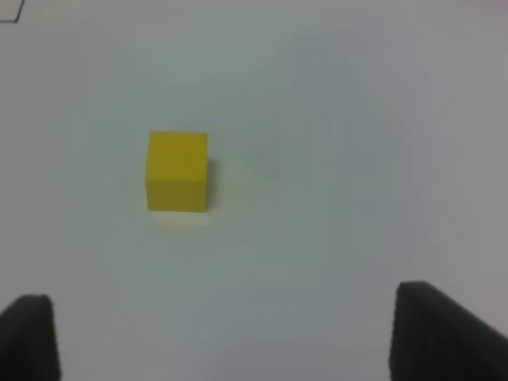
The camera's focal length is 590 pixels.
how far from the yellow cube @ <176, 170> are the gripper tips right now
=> roughly 26.5 cm
